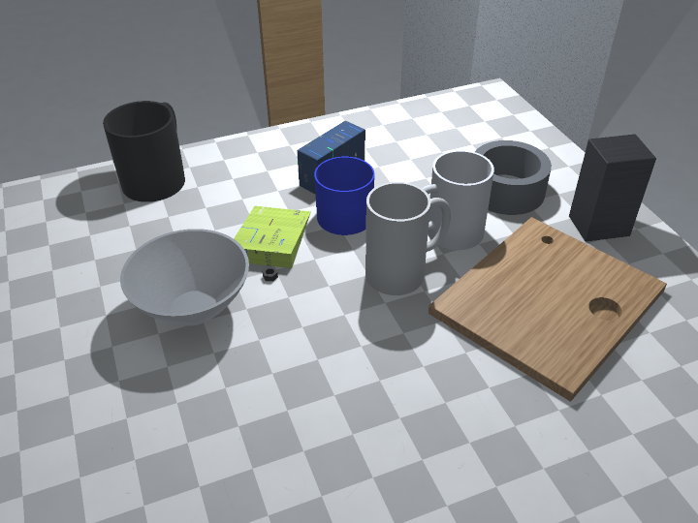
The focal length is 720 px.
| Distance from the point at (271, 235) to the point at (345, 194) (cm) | 10.5 cm |
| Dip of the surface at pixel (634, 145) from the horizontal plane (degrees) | 0° |
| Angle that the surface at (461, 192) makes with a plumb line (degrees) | 0° |
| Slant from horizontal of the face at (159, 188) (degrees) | 89° |
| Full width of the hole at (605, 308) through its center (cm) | 3.5 cm |
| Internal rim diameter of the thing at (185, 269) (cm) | 12.9 cm |
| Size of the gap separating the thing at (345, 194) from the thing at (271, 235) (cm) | 0.9 cm |
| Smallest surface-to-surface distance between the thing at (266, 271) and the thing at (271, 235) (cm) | 1.0 cm |
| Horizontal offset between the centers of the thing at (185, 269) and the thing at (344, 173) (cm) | 23.6 cm |
